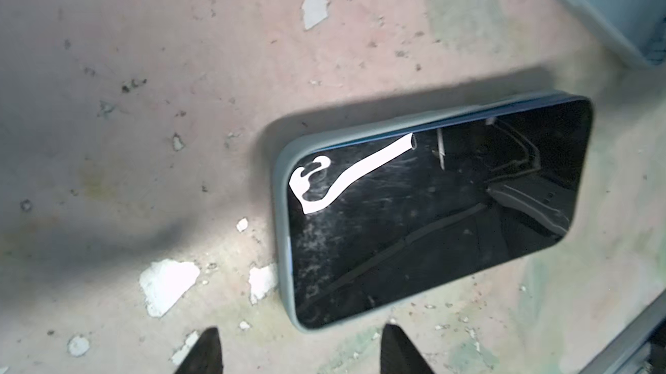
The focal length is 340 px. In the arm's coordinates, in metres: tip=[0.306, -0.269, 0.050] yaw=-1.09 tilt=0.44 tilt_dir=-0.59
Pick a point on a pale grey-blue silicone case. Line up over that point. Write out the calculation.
Pale grey-blue silicone case: pixel (280, 180)
Where the gripper would land: (256, 264)
Gap right in the image: about 0.007 m
Gap up in the image: about 0.033 m
Image right, in the arm's axes = (cos(yaw), sin(yaw)) = (cos(-1.09), sin(-1.09)) = (0.462, -0.887)
Image up, in the arm's axes = (-sin(yaw), cos(yaw)) = (0.887, 0.462)
Move = gap right * image right + gap up * image up = 0.007 * (0.462, -0.887) + 0.033 * (0.887, 0.462) = (0.033, 0.009) m
Goal = tip + move = (0.306, -0.269) + (0.033, 0.009) = (0.339, -0.260) m
Distance to move = sqrt(0.033^2 + 0.009^2) = 0.034 m
Already lined up (within 0.02 m)? 0.034 >= 0.02, so no
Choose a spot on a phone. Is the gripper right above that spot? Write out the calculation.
Phone: pixel (433, 223)
Where the gripper would land: (256, 264)
Gap right in the image: about 0.073 m
Gap up in the image: about 0.007 m
Image right, in the arm's axes = (cos(yaw), sin(yaw)) = (cos(-1.09), sin(-1.09)) = (0.462, -0.887)
Image up, in the arm's axes = (-sin(yaw), cos(yaw)) = (0.887, 0.462)
Move = gap right * image right + gap up * image up = 0.073 * (0.462, -0.887) + 0.007 * (0.887, 0.462) = (0.040, -0.062) m
Goal = tip + move = (0.306, -0.269) + (0.040, -0.062) = (0.346, -0.331) m
Distance to move = sqrt(0.040^2 + (-0.062)^2) = 0.074 m
Lined up (within 0.02 m)? 0.074 >= 0.02, so no
